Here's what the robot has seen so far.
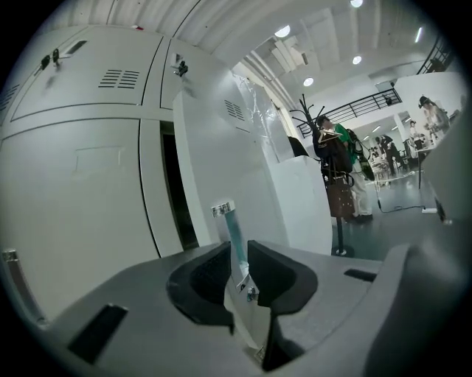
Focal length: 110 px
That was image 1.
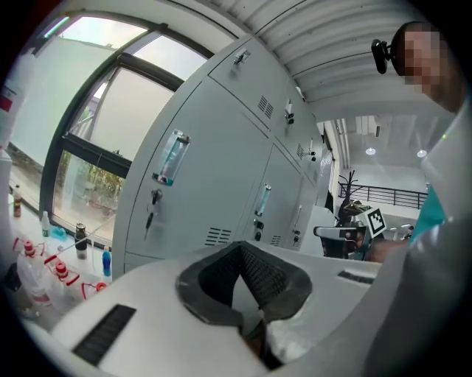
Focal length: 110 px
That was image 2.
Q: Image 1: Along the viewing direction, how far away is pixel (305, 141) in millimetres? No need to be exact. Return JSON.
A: {"result_mm": 5005}
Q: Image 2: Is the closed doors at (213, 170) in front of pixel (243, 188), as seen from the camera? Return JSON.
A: {"result": true}
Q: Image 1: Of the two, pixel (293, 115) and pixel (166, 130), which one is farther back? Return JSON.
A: {"result": "pixel (293, 115)"}
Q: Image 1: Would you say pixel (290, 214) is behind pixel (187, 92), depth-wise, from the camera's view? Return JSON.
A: {"result": true}
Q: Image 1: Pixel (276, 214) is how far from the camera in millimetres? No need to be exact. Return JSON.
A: {"result_mm": 302}
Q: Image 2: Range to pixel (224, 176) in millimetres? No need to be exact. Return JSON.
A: {"result_mm": 276}
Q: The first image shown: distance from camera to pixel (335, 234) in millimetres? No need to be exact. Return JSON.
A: {"result_mm": 1166}
